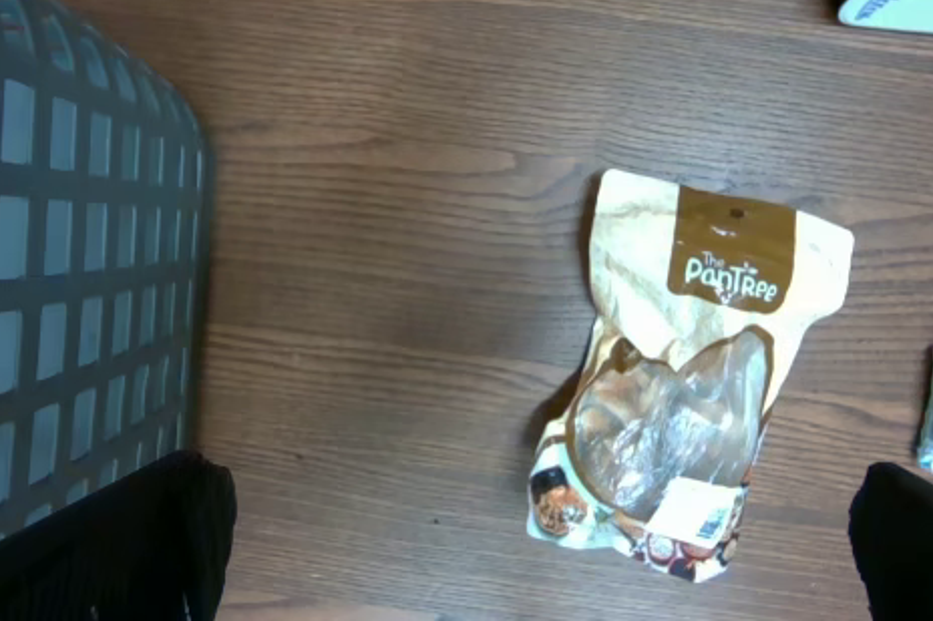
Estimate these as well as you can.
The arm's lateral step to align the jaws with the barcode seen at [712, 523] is 10.2cm to the right.
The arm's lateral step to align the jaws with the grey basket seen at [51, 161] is 16.7cm to the left.
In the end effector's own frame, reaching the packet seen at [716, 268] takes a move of 9.8cm to the right, 8.7cm down and 24.5cm forward.
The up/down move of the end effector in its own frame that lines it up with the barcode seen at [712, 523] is 22.7cm down.
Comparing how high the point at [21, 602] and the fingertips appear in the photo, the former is lower.
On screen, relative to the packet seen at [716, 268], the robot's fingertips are lower.
